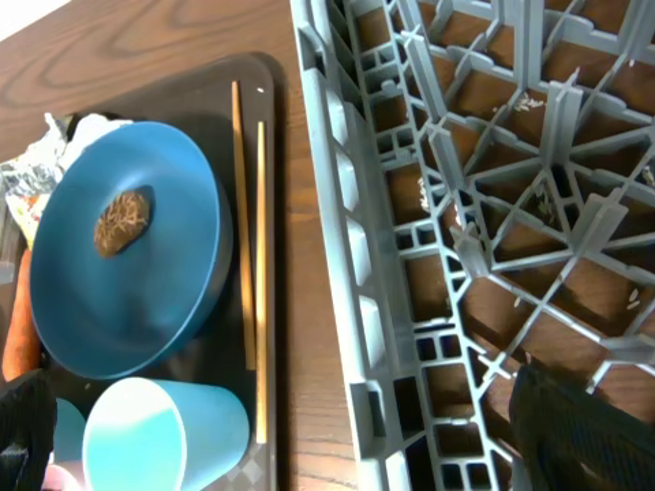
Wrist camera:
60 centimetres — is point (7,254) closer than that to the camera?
yes
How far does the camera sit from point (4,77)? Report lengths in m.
0.546 metres
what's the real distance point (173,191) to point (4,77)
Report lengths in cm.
39.1 centimetres
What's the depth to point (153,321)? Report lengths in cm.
35.3 centimetres
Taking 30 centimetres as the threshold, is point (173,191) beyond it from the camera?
yes
